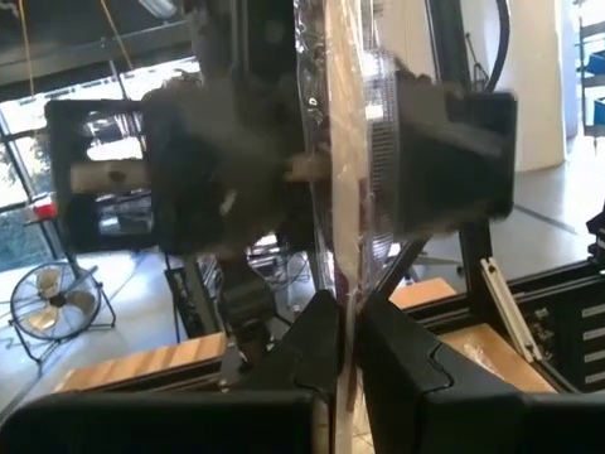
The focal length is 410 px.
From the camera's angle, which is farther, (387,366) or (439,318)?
(439,318)

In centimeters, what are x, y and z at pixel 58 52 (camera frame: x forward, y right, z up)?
(441.4, -260.0, 186.3)

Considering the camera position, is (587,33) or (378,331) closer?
(378,331)

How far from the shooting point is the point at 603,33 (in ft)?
14.32

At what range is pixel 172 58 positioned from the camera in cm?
447.8

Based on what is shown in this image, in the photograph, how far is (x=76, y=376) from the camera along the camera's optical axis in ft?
2.58

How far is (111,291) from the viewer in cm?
398.5

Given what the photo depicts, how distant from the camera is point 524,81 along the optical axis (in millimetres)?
4323

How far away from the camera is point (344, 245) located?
0.10 metres

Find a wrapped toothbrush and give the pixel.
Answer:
[338, 189]

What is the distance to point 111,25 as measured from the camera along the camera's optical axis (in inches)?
172.63

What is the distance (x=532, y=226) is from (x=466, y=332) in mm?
3127

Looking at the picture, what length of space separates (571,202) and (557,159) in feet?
4.07

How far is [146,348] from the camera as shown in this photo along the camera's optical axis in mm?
2793

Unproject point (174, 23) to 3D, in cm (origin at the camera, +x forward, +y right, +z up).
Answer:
(441.0, -136.7, 218.1)

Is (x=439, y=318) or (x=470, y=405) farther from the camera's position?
(x=439, y=318)

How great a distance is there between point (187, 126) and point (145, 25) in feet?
16.49

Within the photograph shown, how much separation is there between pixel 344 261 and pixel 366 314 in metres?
0.01
